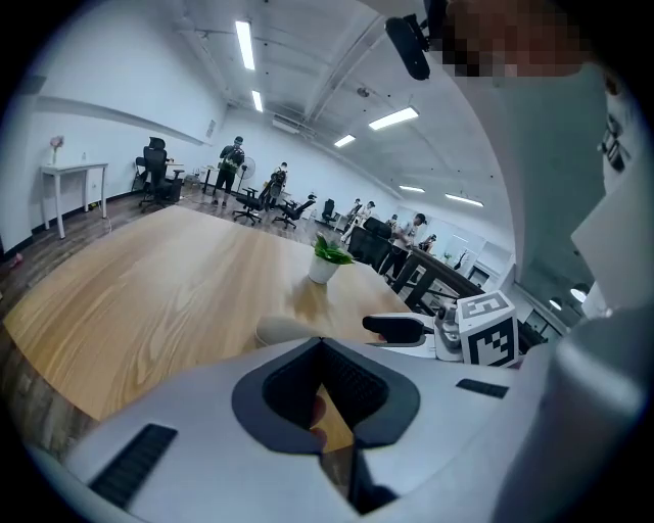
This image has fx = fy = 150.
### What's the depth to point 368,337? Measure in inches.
15.6 in.

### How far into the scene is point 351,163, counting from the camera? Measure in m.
5.139 m.

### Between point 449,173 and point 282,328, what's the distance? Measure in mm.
5878 mm.

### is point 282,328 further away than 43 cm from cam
No.

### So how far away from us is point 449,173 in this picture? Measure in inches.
142.3 in.

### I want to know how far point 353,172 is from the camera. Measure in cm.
546.9 cm.

